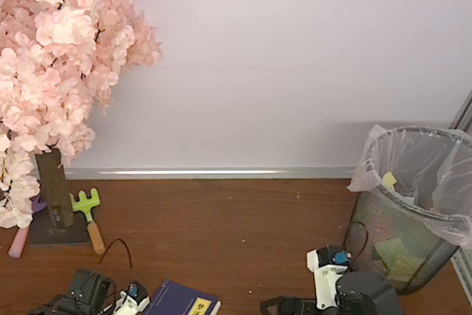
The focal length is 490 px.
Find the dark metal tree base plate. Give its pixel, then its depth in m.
(48, 227), 1.131 m
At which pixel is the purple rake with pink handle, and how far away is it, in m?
(17, 247), 1.081 m
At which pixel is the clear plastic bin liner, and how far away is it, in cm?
(455, 186), 93.6 cm
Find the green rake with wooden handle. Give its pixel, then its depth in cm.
(84, 203), 116.4 cm
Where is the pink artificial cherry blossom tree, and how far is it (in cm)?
(36, 25), 62.7 cm
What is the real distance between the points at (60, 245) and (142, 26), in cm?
49.8
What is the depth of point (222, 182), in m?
1.227
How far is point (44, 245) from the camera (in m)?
1.109
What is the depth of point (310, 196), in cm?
120.2
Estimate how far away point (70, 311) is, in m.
0.746
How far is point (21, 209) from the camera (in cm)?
77.2
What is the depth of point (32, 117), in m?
0.646
